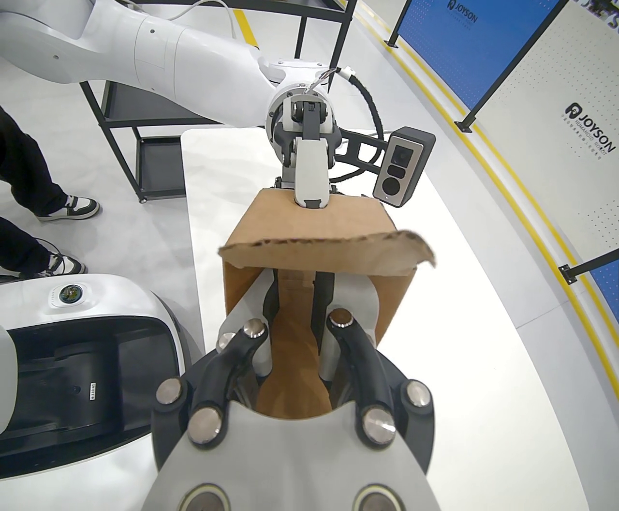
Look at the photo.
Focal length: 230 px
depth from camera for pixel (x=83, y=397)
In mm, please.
From where the picture was taken, pixel (x=83, y=397) is about 483 millimeters away.
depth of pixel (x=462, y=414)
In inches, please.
The z-distance from the camera to pixel (x=462, y=414) is 14.7 inches.
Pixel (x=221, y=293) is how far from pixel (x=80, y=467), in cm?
The real-world distance between pixel (x=80, y=467) and pixel (x=221, y=293) is approximately 45.9 centimeters.
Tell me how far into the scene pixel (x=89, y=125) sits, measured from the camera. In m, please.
The camera is separated from pixel (x=89, y=125) by 1.041 meters.
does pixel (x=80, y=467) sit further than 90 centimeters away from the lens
Nope
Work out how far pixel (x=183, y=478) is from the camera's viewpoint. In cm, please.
Looking through the camera, pixel (x=183, y=478) is about 4.7 centimeters away.
